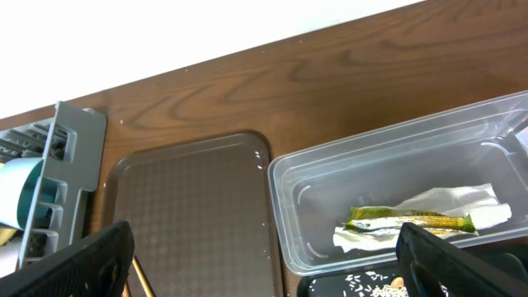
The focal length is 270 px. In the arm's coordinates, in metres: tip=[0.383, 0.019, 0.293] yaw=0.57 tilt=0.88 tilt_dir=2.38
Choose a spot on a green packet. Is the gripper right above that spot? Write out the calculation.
Green packet: pixel (378, 211)
Where the gripper would land: (320, 261)
Error right in the picture ≈ 0.077 m
Error up in the picture ≈ 0.059 m
Picture right, in the arm's axes = (cos(yaw), sin(yaw)) = (cos(0.57), sin(0.57)) = (0.842, 0.540)
Picture up, in the arm's axes = (-sin(yaw), cos(yaw)) = (-0.540, 0.842)
Move = error right × picture right + error up × picture up = 0.077 × (0.842, 0.540) + 0.059 × (-0.540, 0.842) = (0.033, 0.091) m
Goal = tip + move = (0.383, 0.019) + (0.033, 0.091) = (0.416, 0.110) m
Distance to move = √(0.033² + 0.091²) = 0.097 m
Lined up (within 0.02 m)? 0.097 ≥ 0.02, so no
